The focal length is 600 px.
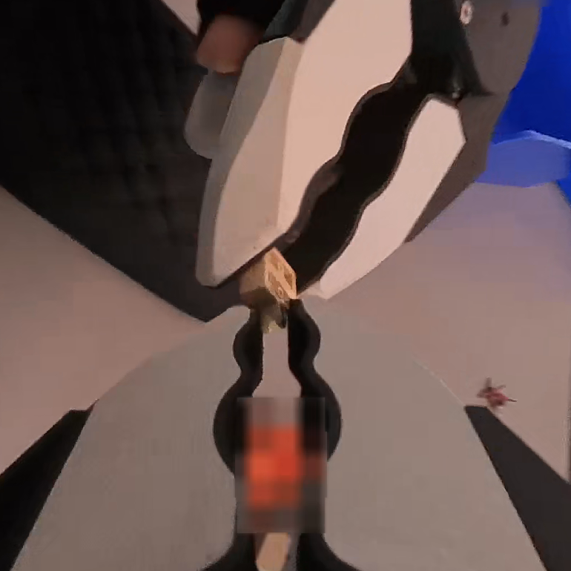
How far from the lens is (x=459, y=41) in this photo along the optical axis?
17.7cm

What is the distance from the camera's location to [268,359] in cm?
31.7

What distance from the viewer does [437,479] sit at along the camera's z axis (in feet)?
0.262

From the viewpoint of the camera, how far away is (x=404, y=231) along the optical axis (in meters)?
0.178

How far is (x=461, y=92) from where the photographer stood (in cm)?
19.1

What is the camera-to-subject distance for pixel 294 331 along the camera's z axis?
12.0cm

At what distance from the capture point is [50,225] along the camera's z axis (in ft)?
0.808
